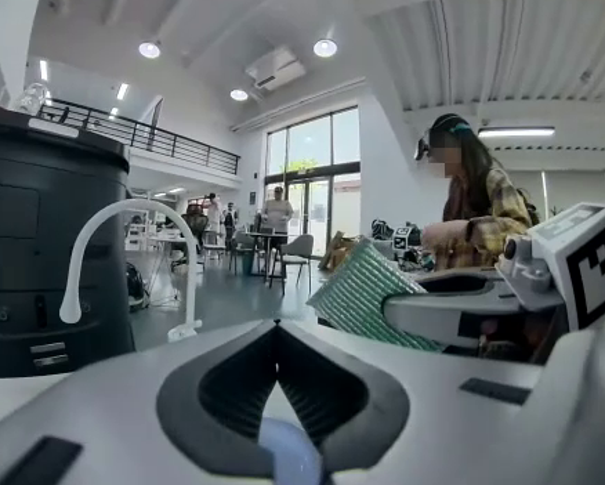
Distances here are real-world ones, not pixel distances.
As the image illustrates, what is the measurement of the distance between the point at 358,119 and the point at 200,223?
4750 millimetres

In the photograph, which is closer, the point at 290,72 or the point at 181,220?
the point at 181,220

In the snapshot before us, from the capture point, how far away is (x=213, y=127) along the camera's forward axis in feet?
19.25

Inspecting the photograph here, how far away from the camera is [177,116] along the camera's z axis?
4742 mm

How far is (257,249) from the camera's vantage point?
143.41 inches

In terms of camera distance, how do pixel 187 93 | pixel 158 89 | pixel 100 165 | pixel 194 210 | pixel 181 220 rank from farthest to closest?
pixel 187 93, pixel 158 89, pixel 194 210, pixel 100 165, pixel 181 220

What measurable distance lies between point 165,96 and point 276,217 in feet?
16.07

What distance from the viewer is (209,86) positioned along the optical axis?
16.977 ft

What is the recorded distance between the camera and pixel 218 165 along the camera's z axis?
21.143 ft

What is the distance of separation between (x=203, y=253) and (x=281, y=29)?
17.235 feet

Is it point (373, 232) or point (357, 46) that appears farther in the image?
point (373, 232)

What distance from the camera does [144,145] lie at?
433.4 centimetres

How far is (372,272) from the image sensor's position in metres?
0.17

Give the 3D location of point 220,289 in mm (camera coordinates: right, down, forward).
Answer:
(-1131, 678, 2741)

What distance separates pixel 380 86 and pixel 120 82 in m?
5.92

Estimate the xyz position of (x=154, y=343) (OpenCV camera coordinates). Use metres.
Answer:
(-1.026, 0.755, 1.198)

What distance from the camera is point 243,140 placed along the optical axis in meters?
6.81

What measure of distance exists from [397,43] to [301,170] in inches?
183.40

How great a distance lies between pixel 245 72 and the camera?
4.76m

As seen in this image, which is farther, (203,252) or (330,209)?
(330,209)

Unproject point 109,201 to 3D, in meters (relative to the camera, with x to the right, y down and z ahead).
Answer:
(-0.567, -0.111, 0.451)

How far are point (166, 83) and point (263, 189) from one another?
4428mm

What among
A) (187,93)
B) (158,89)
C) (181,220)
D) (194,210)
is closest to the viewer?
(181,220)
